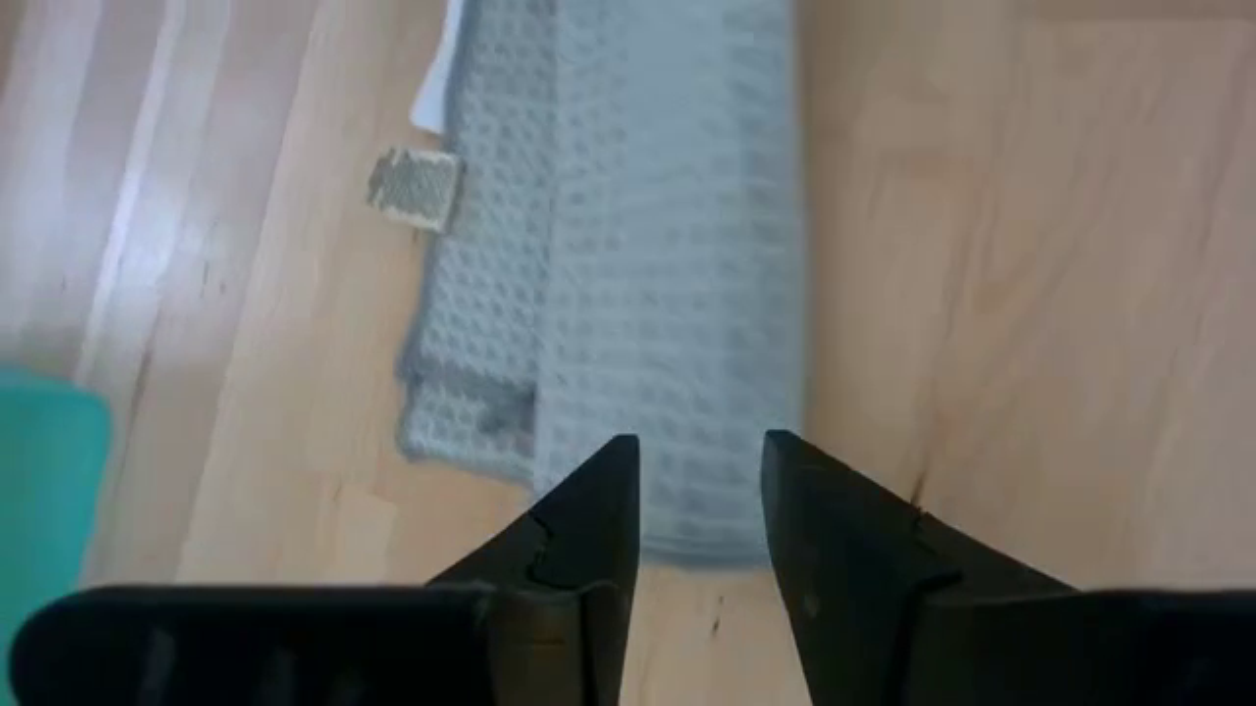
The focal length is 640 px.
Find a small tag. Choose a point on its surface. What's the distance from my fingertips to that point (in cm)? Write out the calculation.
Where the fingertips would meet: pixel (692, 470), depth ≈ 11.0 cm
Small tag: pixel (411, 187), depth ≈ 21.7 cm
Ahead = object depth − fingertip depth = 21.7 − 11.0 = 10.7 cm
Right of the fingertips ≈ -8.6 cm
Down from the fingertips ≈ -7.8 cm
Total distance = √(ahead² + right² + down²) = √(10.7² + (-8.6)² + (-7.8)²) = 15.8 cm
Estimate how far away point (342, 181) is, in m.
0.23
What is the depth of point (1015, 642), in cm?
4.5
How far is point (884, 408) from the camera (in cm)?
15.5
